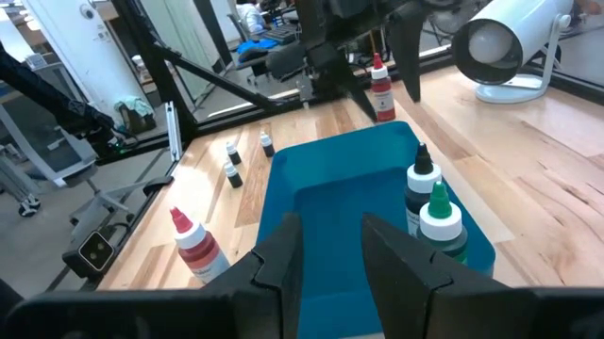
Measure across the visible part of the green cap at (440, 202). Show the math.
Real span ≈ 2.5 cm
Endpoints: (440, 181), (440, 217)
Apparent span = 217 - 181 = 36 px
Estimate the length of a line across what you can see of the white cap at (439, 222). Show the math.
Real span ≈ 2.6 cm
Endpoints: (420, 222), (461, 222)
Apparent span = 461 - 420 = 41 px
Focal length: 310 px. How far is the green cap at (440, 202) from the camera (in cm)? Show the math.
Distance = focal length × real span / apparent span = 310 × 2.5 / 36 = 21.5 cm
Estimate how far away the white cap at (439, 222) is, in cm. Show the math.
Distance = focal length × real span / apparent span = 310 × 2.6 / 41 = 19.7 cm
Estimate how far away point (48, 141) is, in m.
1.96
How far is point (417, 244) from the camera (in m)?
0.08
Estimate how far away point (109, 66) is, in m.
3.66
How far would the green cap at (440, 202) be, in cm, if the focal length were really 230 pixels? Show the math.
Distance = focal length × real span / apparent span = 230 × 2.5 / 36 = 16.0 cm
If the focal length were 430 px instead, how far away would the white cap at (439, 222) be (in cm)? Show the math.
Distance = focal length × real span / apparent span = 430 × 2.6 / 41 = 27.3 cm
